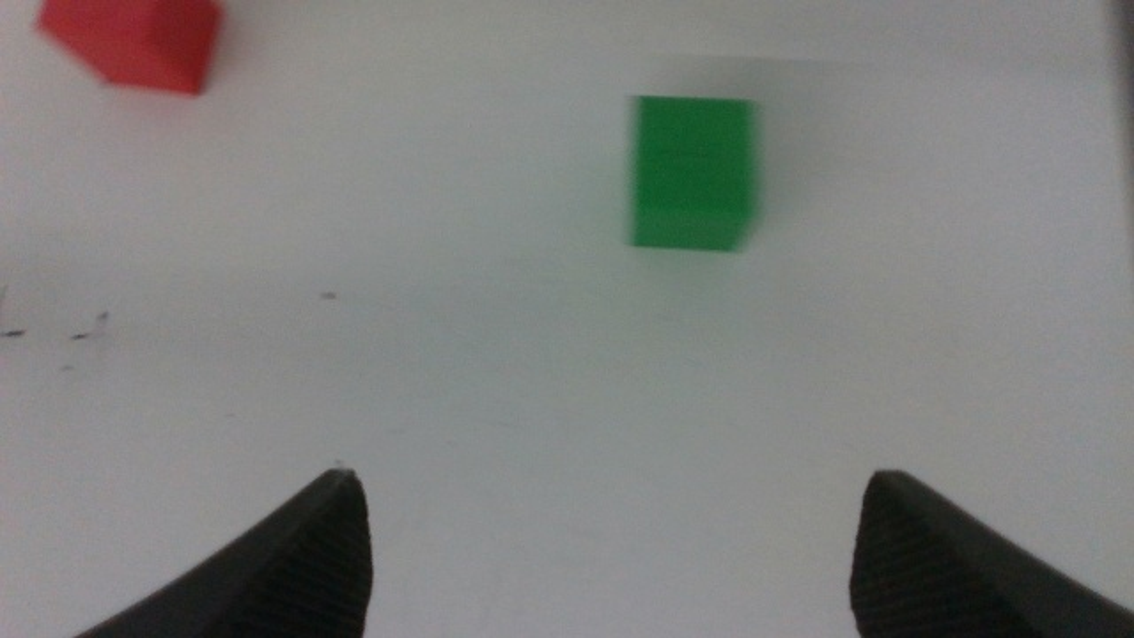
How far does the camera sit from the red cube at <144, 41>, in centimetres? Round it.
Around 35 centimetres.
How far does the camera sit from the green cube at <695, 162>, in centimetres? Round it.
Around 33 centimetres.
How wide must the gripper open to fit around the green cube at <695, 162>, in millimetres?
roughly 49 millimetres
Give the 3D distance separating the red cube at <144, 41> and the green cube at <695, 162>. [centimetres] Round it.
My estimate is 24 centimetres.
